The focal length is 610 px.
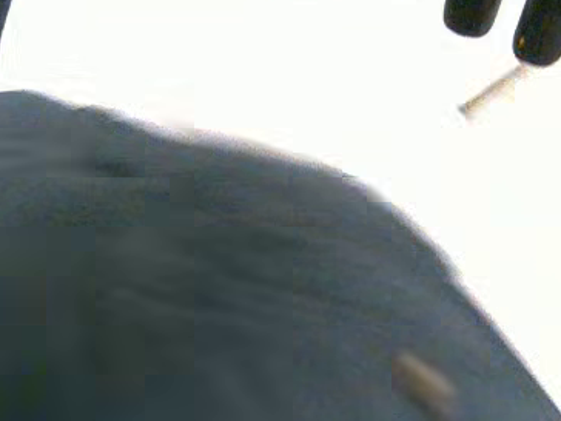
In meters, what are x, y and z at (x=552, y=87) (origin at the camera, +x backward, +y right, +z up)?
(-0.796, 0.361, 0.164)

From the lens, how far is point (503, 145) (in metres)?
0.82

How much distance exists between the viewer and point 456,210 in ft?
1.99

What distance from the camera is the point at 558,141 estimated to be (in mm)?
757

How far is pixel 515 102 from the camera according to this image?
32.78 inches

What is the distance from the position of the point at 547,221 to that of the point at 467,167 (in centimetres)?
12.3

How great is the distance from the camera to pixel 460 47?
80.7cm

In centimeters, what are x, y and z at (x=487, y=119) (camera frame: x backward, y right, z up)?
(-85.7, 29.5, 12.9)

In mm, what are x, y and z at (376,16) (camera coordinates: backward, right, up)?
(-749, 120, 242)

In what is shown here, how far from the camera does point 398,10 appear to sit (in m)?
0.74

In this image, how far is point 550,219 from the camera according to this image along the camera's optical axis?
720mm

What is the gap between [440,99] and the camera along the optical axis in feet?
2.79

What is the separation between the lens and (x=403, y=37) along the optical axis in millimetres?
778
